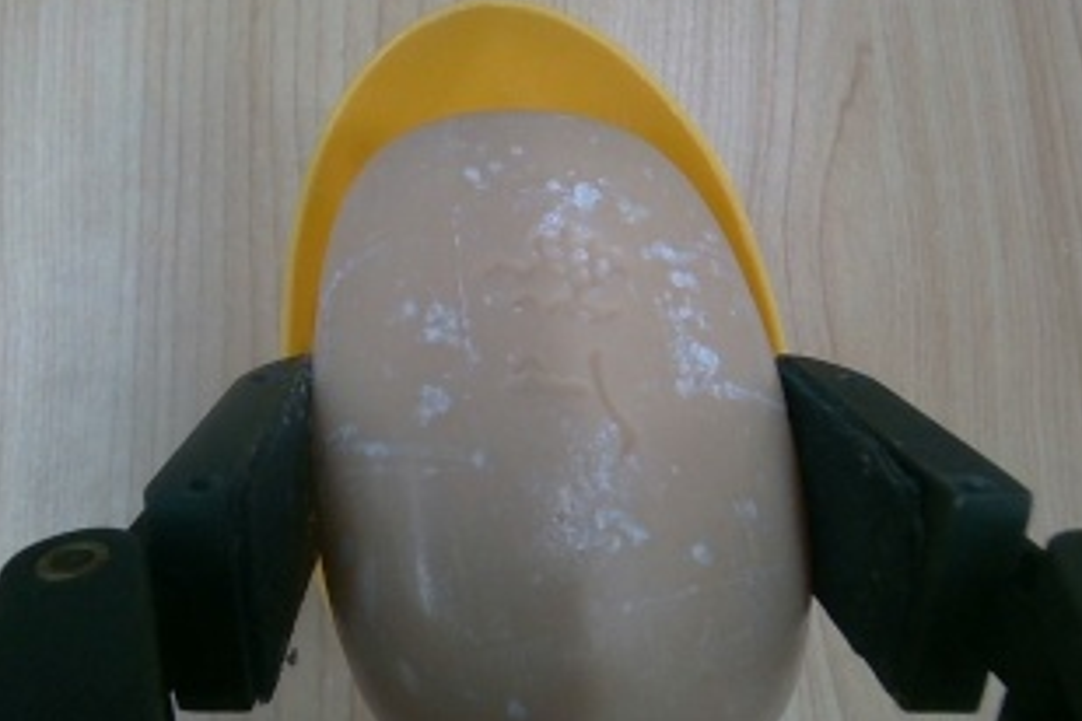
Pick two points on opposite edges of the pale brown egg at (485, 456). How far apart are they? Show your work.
Real size ≈ 5.1 cm
Edge pixels: (322, 467), (786, 436)
Size in pixels = √((786 − 322)² + (467 − 436)²) = 465 px
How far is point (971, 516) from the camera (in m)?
0.065
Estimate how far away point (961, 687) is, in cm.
7.1
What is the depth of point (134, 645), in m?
0.056
